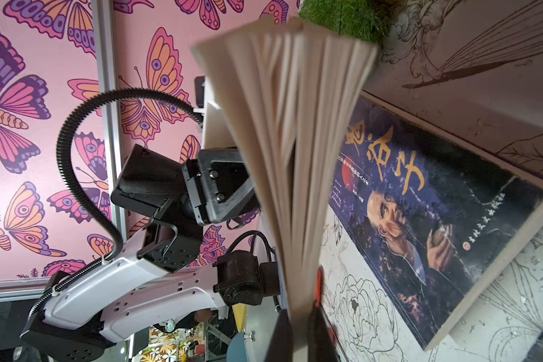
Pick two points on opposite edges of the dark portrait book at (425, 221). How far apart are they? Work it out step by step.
True size ≈ 14.5 cm
Opposite edges: (389, 297), (465, 141)
Size in pixels = √((465 − 389)² + (297 − 141)²) = 174 px
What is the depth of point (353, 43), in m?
0.065
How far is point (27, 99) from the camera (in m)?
0.511
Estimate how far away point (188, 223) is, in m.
0.325
